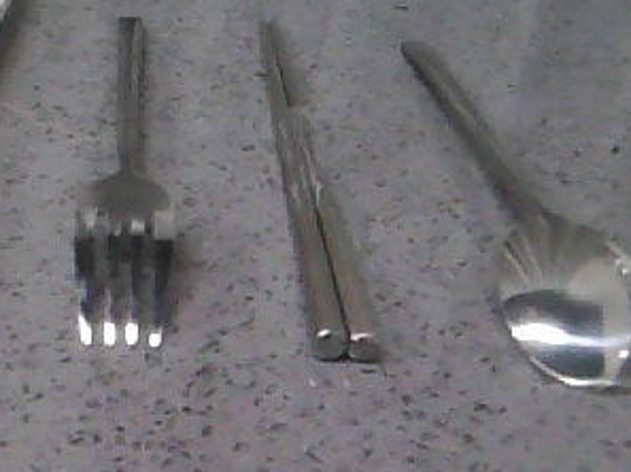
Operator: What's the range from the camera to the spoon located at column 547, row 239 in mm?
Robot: 273
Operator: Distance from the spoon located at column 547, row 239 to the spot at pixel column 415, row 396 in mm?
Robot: 74
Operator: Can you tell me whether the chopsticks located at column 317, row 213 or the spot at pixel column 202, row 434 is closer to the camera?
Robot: spot at pixel column 202, row 434
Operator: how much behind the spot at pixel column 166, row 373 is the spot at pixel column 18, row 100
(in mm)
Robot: 95
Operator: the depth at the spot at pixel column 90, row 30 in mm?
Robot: 359
